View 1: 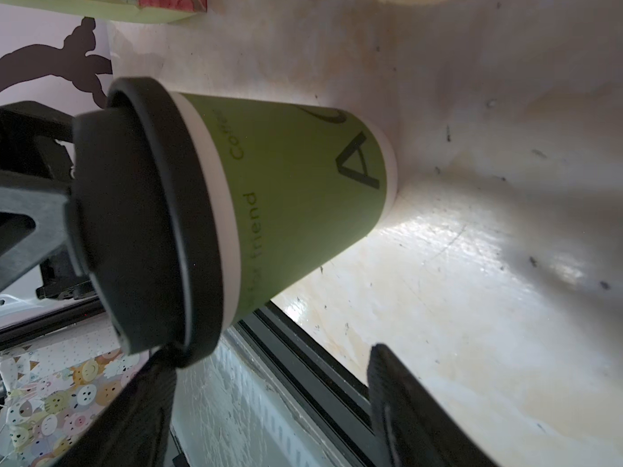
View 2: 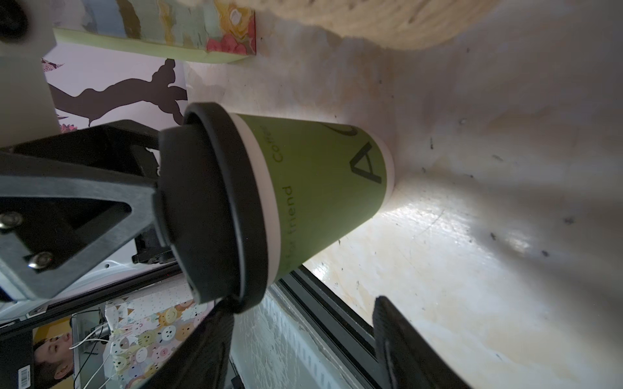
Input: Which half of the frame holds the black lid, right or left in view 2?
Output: left
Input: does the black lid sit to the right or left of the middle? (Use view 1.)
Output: left
